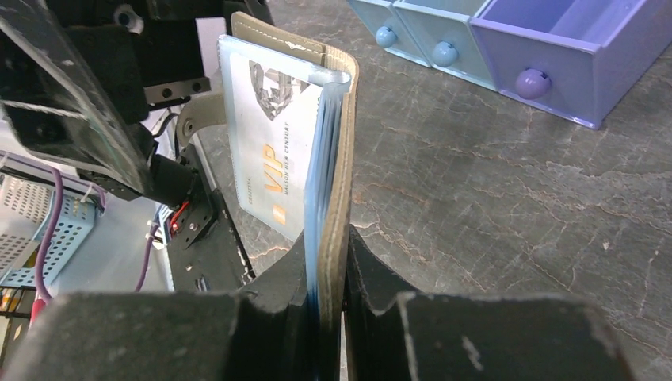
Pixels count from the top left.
<question>does pixel (423, 114) exceed 600 millimetres in distance from the camera
(yes/no)</question>
<answer>No.</answer>
<question>Which is closest to the camera between pixel (333, 140) and pixel (660, 232)?</question>
<answer>pixel (333, 140)</answer>
<question>Which one is more in the foreground, pixel (78, 279) or pixel (398, 63)?</question>
<answer>pixel (398, 63)</answer>
